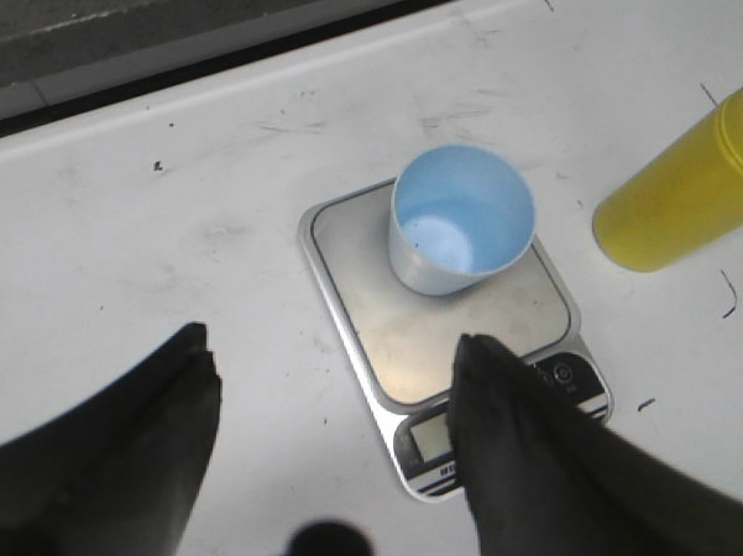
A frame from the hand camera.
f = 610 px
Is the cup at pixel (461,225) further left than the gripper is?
no
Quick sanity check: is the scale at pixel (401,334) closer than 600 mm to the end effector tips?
yes
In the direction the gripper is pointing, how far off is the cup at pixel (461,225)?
25.9 cm in the pointing direction.
